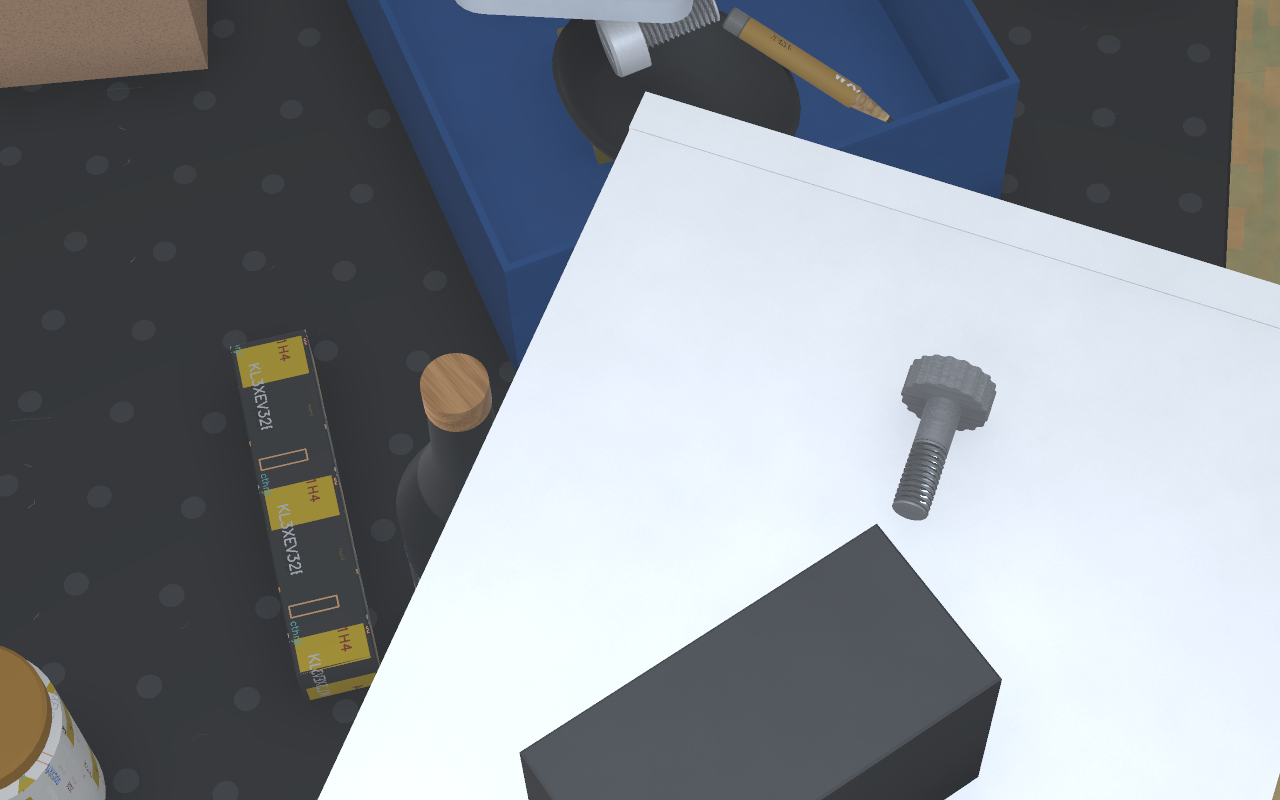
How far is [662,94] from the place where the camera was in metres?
1.528

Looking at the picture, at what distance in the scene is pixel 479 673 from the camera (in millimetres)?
821

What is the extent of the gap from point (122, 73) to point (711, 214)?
0.781 metres

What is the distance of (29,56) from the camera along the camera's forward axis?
156.8cm

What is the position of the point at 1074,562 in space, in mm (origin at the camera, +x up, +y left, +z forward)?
(-51, -137, 833)

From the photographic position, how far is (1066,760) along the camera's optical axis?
0.802m

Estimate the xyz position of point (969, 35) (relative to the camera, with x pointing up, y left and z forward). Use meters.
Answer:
(0.203, -0.183, 1.469)

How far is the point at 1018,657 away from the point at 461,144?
31.85 inches

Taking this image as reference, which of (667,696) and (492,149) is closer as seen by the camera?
(667,696)

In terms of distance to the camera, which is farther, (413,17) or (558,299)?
(413,17)

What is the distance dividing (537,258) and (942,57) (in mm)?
296

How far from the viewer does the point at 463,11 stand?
1.607 m

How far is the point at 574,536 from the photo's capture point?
84.3cm

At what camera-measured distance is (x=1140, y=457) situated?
0.850 meters

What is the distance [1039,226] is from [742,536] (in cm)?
15.3

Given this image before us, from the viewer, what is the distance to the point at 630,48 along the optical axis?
148.8 cm

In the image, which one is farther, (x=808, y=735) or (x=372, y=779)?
(x=372, y=779)
